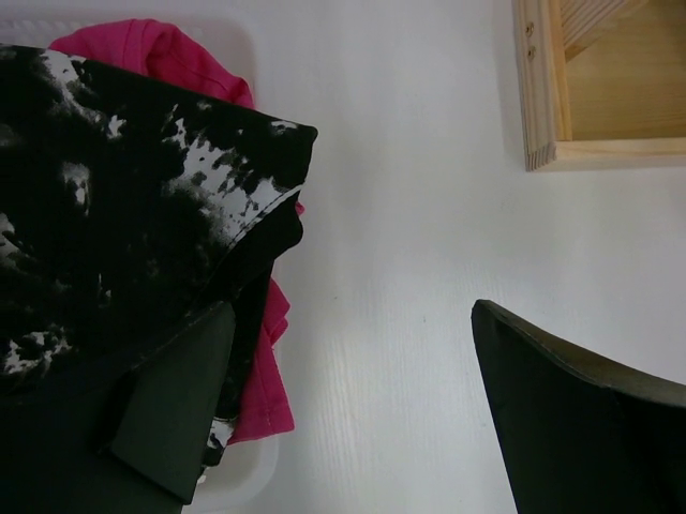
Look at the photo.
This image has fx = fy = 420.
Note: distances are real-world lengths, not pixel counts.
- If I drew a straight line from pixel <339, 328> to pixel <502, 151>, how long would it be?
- Around 23.4 centimeters.
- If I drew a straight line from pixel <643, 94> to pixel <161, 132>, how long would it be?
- Around 46.0 centimeters.
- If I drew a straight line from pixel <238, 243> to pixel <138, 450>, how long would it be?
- Around 14.3 centimeters.
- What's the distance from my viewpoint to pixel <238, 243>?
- Around 22.0 centimeters.
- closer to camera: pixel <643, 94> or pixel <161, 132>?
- Pixel <161, 132>.
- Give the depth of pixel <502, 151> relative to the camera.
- Around 41.0 centimeters.
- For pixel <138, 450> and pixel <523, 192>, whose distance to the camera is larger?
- Pixel <523, 192>.
